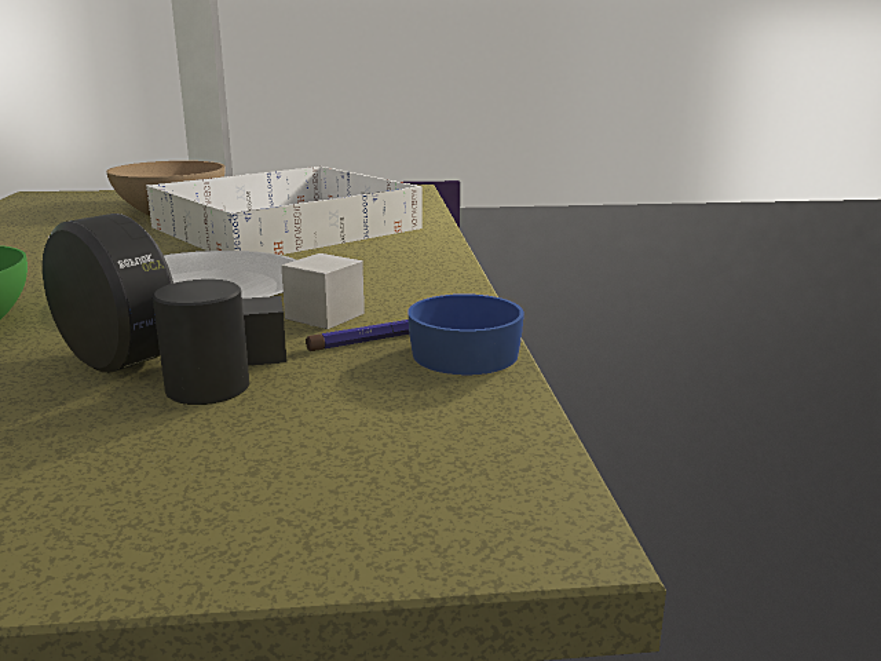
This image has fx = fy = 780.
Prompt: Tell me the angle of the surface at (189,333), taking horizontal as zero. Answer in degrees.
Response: 90°.

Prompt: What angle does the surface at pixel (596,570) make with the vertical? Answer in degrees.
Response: 90°.

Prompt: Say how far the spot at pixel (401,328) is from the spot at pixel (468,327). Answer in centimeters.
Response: 4cm.

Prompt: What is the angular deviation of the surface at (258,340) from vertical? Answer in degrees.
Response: 0°.

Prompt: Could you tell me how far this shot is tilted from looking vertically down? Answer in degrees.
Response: 70°.

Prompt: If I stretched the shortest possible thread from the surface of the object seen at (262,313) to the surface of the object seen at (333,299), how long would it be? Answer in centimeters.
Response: 3cm.

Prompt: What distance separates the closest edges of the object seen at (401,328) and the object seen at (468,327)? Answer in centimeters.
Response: 1cm.

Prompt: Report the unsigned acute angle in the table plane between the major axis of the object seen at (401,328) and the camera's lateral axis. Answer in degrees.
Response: 27°.

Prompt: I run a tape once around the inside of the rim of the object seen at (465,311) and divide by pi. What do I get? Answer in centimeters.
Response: 6cm.

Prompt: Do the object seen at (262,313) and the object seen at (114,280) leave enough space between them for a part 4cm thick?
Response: No.

